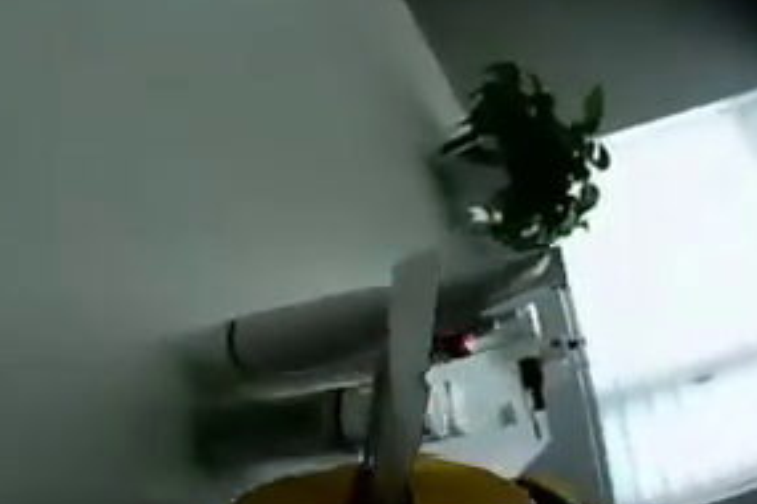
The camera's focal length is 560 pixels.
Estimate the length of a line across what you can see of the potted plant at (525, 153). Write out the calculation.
Physical span ≈ 32.2 cm
Edges: (499, 241), (545, 92)
Span in pixels = √((545 − 499)² + (241 − 92)²) = 156 px
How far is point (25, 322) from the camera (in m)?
0.183
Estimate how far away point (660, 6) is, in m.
2.599
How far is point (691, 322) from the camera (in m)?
2.160
